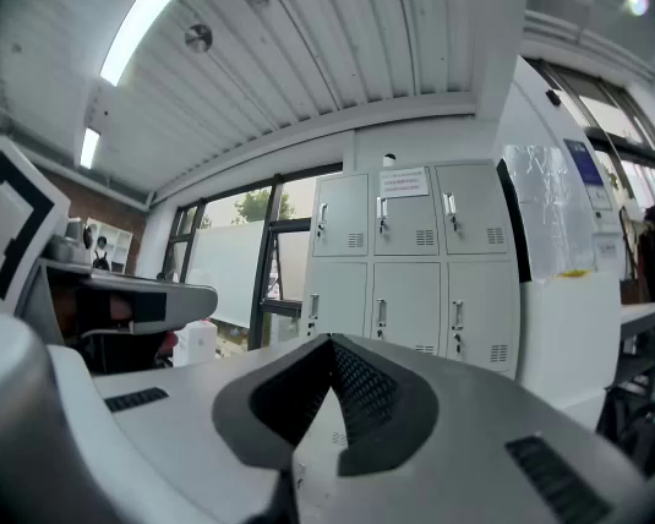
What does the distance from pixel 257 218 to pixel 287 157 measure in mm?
859

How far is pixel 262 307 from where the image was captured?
1.83m

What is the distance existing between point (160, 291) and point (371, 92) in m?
1.98

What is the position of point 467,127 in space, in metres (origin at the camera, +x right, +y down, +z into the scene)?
(1.161, -1.095, 1.079)

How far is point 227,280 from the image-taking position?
2229mm

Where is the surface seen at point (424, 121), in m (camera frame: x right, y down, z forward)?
(0.845, -1.214, 1.242)

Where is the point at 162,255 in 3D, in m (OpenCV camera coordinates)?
(-3.275, -0.079, 2.977)

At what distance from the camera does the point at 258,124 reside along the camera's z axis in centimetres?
168.2

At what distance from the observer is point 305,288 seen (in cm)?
87.0

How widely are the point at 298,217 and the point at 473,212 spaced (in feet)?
5.54

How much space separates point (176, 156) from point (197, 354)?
274.6cm

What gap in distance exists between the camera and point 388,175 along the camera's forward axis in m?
0.81

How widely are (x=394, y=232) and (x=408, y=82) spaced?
57.84 inches

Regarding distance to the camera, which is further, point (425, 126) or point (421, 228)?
point (425, 126)

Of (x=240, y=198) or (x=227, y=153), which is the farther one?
(x=240, y=198)

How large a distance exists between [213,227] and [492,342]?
3.26 metres

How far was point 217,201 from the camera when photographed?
2760mm

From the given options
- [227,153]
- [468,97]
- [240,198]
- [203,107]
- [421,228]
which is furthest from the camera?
[240,198]

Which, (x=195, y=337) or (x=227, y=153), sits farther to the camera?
(x=227, y=153)

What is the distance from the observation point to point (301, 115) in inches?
62.11

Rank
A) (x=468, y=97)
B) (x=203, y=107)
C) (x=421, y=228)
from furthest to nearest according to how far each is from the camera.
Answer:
(x=203, y=107) → (x=468, y=97) → (x=421, y=228)

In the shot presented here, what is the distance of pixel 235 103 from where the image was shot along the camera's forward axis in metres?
1.39

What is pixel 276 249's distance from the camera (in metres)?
2.04
